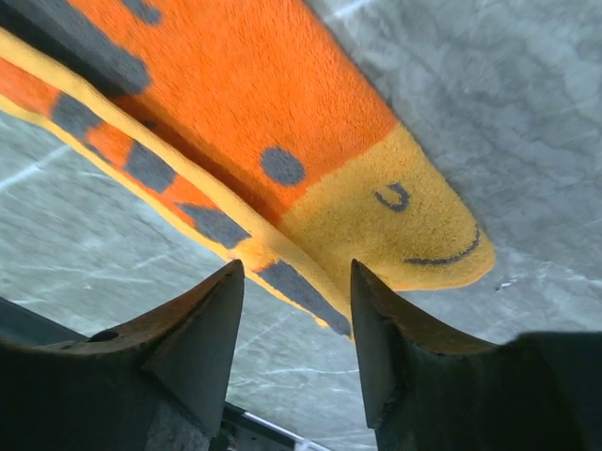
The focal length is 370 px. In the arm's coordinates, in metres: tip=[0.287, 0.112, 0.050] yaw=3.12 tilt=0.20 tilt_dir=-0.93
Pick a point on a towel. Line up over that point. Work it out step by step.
Towel: pixel (227, 108)
Where the gripper would land: (305, 220)
Offset right in the picture ~ -0.029 m
Offset up in the picture ~ 0.052 m
Picture right, in the arm's axes = (cos(yaw), sin(yaw)) = (cos(3.12), sin(3.12)) = (-1.000, 0.022)
Picture up, in the arm's axes = (-sin(yaw), cos(yaw)) = (-0.022, -1.000)
Move = offset right * picture right + offset up * picture up = -0.029 * (-1.000, 0.022) + 0.052 * (-0.022, -1.000) = (0.028, -0.053) m
Goal = tip + move = (0.287, 0.112) + (0.028, -0.053) = (0.315, 0.059) m
Distance to move = sqrt(0.028**2 + (-0.053)**2) = 0.060 m
Lined up to begin with (within 0.02 m)? 0.060 >= 0.02, so no
